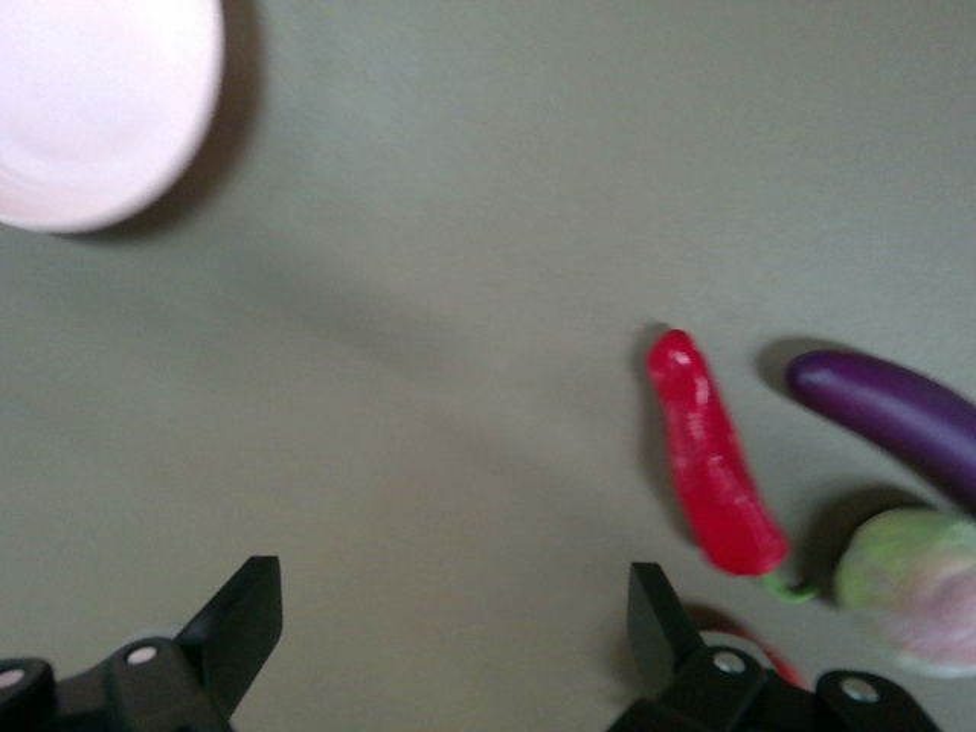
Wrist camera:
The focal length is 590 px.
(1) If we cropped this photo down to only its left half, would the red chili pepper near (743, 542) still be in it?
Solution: No
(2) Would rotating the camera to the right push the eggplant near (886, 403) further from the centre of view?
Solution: No
